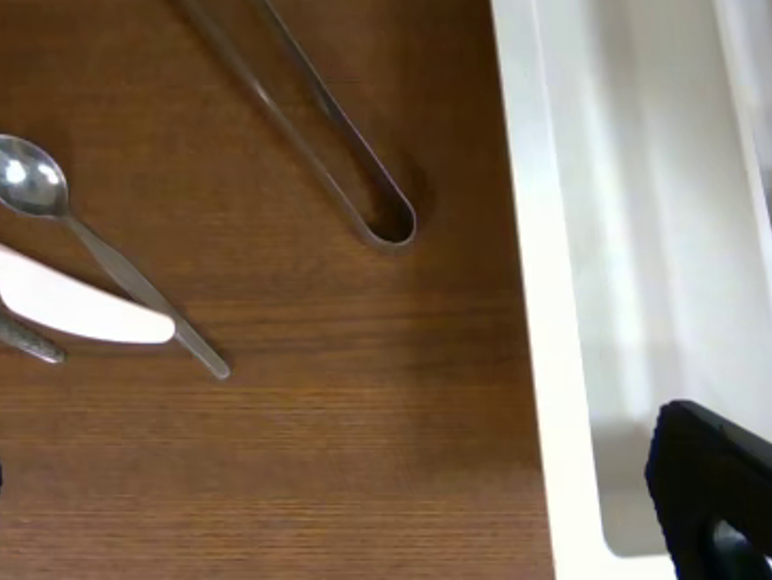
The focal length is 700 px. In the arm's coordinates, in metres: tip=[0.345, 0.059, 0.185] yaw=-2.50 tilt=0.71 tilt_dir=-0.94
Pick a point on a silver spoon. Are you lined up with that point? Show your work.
Silver spoon: pixel (20, 173)
Spot straight below the gripper: (319, 398)
Error right in the picture ≈ -0.123 m
Error up in the picture ≈ 0.087 m
Picture right, in the arm's axes = (cos(yaw), sin(yaw)) = (cos(-2.50), sin(-2.50)) = (-0.801, -0.598)
Picture up, in the arm's axes = (-sin(yaw), cos(yaw)) = (0.598, -0.801)
Move = error right × picture right + error up × picture up = -0.123 × (-0.801, -0.598) + 0.087 × (0.598, -0.801) = (0.151, 0.004) m
New position = tip + move = (0.345, 0.059) + (0.151, 0.004) = (0.496, 0.063) m
Length of the move = √(0.151² + 0.004²) = 0.151 m
Lined up (within 0.02 m)? 0.151 ≥ 0.02, so no
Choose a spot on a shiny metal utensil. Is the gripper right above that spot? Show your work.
Shiny metal utensil: pixel (391, 237)
Spot straight below the gripper: (319, 398)
Error right in the picture ≈ 0.030 m
Error up in the picture ≈ 0.067 m
Picture right, in the arm's axes = (cos(yaw), sin(yaw)) = (cos(-2.50), sin(-2.50)) = (-0.801, -0.598)
Picture up, in the arm's axes = (-sin(yaw), cos(yaw)) = (0.598, -0.801)
Move = error right × picture right + error up × picture up = 0.030 × (-0.801, -0.598) + 0.067 × (0.598, -0.801) = (0.016, -0.072) m
New position = tip + move = (0.345, 0.059) + (0.016, -0.072) = (0.361, -0.013) m
Length of the move = √(0.016² + (-0.072)²) = 0.074 m
Lined up (within 0.02 m)? 0.074 ≥ 0.02, so no
